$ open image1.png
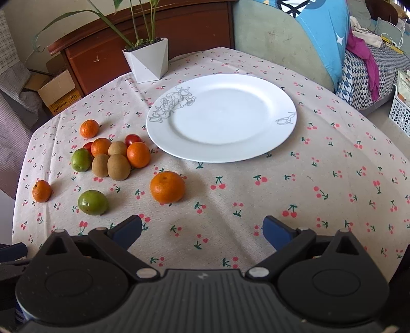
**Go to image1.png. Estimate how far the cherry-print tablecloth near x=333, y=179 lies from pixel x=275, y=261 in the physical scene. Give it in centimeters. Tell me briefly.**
A straight line from pixel x=275, y=261 to the cherry-print tablecloth near x=333, y=179 would be 16.6 centimetres long.

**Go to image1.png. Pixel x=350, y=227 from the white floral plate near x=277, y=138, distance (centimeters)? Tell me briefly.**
The distance separating pixel x=350, y=227 and the white floral plate near x=277, y=138 is roughly 12.6 centimetres.

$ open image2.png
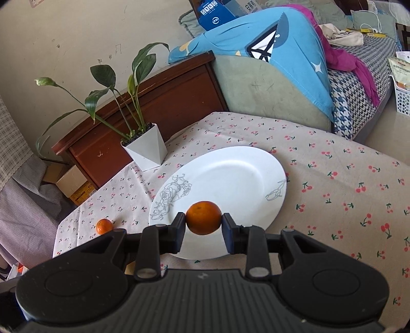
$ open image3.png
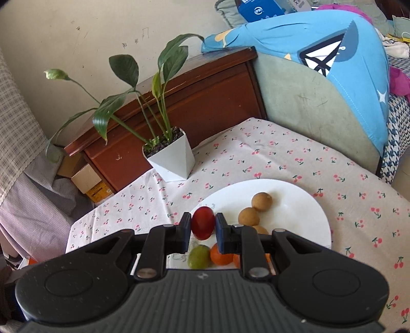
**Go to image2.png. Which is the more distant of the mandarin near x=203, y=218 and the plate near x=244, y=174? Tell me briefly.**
For the mandarin near x=203, y=218 versus the plate near x=244, y=174, the deeper object is the plate.

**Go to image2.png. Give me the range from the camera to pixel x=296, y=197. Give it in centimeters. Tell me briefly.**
The distance from the camera to pixel x=296, y=197 is 21.4 centimetres.

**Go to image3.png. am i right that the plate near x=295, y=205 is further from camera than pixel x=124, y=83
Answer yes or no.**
no

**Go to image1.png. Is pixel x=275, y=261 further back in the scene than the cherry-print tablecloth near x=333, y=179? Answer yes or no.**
no

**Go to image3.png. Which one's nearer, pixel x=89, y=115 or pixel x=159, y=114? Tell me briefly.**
Of pixel x=89, y=115 and pixel x=159, y=114, nearest the camera position is pixel x=159, y=114.

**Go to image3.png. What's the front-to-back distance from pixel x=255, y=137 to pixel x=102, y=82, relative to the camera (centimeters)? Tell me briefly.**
The camera's distance to pixel x=102, y=82 is greater than its distance to pixel x=255, y=137 by 24.5 centimetres.

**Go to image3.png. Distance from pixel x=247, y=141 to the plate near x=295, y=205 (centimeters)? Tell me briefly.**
The estimated distance from pixel x=247, y=141 to the plate near x=295, y=205 is 20.6 centimetres.

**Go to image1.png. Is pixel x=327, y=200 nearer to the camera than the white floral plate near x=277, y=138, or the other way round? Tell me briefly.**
Of the white floral plate near x=277, y=138 and pixel x=327, y=200, nearest the camera position is pixel x=327, y=200.

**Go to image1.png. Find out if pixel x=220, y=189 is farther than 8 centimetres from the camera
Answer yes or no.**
yes

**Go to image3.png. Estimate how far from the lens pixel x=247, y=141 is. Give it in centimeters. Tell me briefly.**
Looking through the camera, pixel x=247, y=141 is about 39.9 centimetres away.

